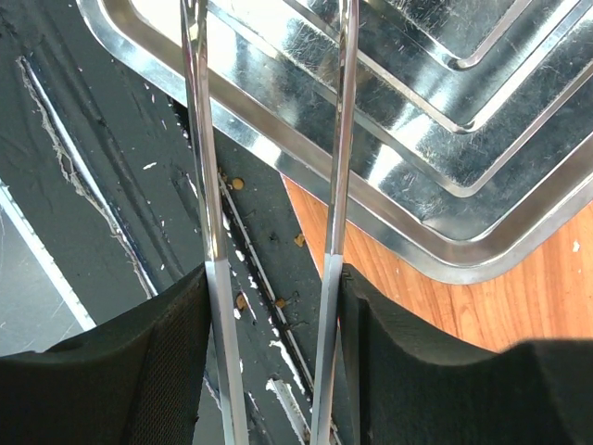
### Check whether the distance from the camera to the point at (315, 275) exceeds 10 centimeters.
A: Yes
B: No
A

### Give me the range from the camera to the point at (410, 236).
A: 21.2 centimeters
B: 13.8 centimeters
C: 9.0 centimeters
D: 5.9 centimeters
A

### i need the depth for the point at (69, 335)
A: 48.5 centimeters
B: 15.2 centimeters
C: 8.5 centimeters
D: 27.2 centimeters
D

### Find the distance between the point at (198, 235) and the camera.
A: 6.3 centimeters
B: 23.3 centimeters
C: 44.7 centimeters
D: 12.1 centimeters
B

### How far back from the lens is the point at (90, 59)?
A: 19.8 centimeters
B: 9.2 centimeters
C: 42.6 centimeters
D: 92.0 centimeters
A

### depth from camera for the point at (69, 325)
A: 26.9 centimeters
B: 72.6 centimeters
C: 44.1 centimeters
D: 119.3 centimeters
A

